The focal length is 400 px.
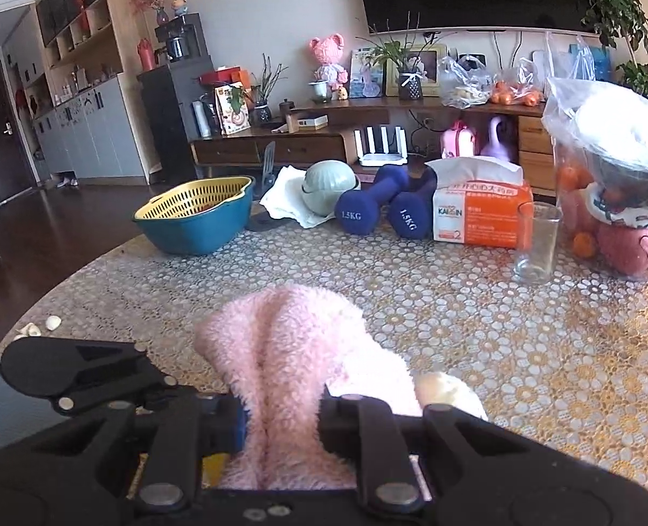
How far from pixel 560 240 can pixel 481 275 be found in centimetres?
14.5

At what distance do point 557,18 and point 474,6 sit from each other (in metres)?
0.38

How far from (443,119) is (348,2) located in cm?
78.7

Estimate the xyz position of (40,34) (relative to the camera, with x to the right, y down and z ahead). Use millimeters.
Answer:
(-2993, -2597, 3046)

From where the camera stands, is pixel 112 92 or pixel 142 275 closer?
pixel 142 275

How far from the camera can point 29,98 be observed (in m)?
3.72

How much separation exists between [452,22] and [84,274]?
1767 mm

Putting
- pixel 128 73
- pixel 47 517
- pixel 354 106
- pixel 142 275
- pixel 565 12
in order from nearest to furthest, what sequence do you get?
1. pixel 47 517
2. pixel 142 275
3. pixel 565 12
4. pixel 354 106
5. pixel 128 73

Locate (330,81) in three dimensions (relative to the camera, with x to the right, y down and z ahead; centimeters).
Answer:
(5.3, -96.3, 197.7)

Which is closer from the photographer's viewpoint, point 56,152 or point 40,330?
point 40,330

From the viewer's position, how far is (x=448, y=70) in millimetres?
1386

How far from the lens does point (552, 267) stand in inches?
15.49

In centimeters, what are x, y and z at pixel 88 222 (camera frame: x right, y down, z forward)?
(-172.0, -32.2, 258.1)

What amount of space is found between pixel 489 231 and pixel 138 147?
120.64 inches

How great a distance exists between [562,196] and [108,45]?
360.3cm

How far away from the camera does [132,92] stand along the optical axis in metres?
2.69

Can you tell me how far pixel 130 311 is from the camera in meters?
0.47

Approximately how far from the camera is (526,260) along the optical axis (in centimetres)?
40.5

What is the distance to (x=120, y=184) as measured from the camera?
3.29 metres

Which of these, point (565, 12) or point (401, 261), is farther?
point (565, 12)

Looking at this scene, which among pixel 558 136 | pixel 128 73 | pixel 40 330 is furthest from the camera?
pixel 128 73

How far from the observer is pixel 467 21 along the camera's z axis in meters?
1.49

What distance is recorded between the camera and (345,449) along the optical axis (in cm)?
9.1
